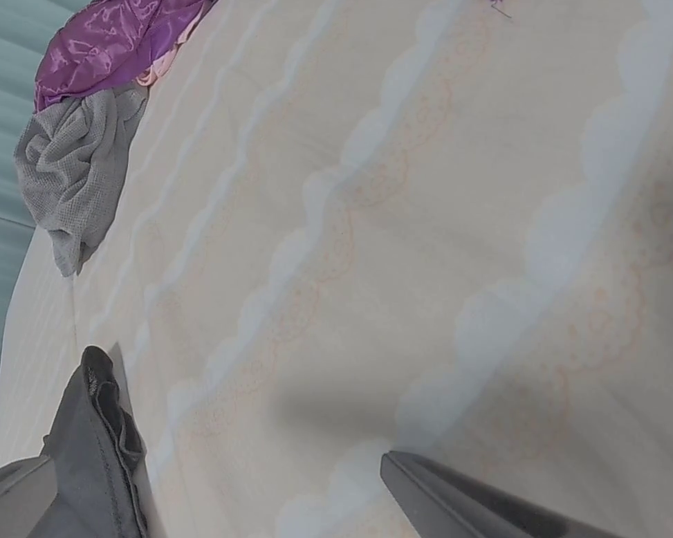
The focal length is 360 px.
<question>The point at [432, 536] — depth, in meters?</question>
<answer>About 0.073 meters.</answer>
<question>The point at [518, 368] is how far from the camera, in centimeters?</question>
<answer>The depth is 8.5 centimeters.</answer>
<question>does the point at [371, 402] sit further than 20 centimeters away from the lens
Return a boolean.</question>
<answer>false</answer>
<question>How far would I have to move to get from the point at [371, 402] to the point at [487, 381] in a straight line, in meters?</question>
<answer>0.033 meters or so.</answer>
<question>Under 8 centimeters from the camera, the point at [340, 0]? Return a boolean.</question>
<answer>false</answer>
